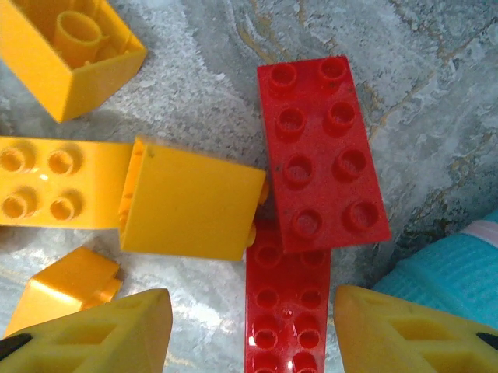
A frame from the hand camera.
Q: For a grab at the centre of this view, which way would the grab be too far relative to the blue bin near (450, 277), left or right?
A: Left
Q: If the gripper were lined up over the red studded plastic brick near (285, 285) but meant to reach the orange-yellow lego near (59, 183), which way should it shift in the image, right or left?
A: Left
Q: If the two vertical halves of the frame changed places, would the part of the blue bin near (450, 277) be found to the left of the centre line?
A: Yes
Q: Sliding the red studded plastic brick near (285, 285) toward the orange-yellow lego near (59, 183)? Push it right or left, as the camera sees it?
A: Left
